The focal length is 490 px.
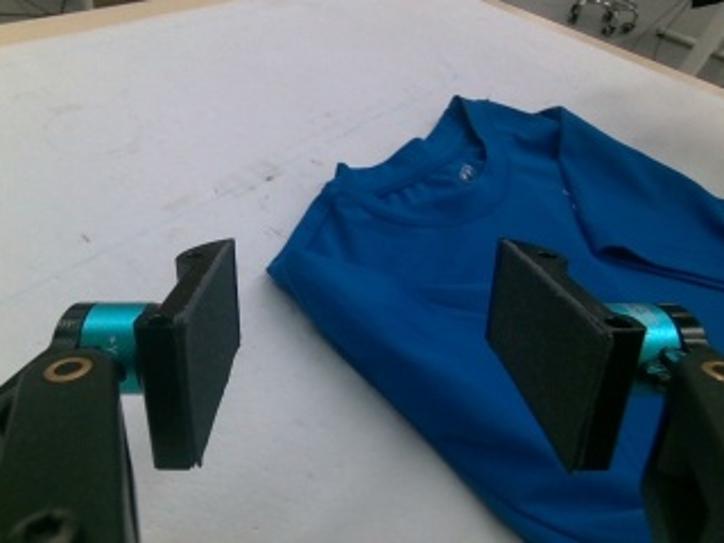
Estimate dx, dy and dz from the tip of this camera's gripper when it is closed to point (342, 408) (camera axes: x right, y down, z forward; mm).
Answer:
(-8, 47, 62)

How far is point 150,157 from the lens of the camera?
0.820 feet

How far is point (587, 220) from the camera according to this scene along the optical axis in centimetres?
28.2

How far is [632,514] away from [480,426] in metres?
0.051

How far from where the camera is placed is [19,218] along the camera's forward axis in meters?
0.203

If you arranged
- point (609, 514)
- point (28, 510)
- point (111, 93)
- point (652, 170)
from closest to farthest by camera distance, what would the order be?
point (28, 510) < point (609, 514) < point (111, 93) < point (652, 170)

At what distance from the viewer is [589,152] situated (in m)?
0.326

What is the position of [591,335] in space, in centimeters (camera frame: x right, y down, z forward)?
(3.5, 1.0, 7.8)

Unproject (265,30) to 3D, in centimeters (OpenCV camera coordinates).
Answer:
(-7.8, -19.5, 39.2)

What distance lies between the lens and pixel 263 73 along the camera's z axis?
0.340m

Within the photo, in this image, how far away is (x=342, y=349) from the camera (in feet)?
0.617

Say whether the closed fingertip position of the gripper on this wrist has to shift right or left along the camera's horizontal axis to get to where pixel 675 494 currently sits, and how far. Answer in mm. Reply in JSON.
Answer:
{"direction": "right", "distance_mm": 44}

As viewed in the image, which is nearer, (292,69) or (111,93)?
(111,93)

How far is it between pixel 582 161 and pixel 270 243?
214 mm

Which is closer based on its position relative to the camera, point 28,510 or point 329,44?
point 28,510

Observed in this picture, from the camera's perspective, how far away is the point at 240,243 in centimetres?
22.0

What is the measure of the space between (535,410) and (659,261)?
0.219 m

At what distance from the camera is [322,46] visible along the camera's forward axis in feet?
1.283

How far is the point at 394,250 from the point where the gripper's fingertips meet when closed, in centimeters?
12.3

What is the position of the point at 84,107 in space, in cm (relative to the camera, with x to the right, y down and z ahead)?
(-16.0, -9.5, 26.9)

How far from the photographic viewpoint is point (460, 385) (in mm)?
167

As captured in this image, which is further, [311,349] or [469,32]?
[469,32]

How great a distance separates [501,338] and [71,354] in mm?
82

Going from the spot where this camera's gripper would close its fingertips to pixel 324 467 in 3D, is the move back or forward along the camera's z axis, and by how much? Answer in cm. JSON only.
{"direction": "forward", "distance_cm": 4.6}

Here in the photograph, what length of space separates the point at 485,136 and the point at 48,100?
26.1 centimetres

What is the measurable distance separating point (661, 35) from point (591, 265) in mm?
3427

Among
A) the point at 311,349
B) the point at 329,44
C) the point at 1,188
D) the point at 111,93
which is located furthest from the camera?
the point at 329,44
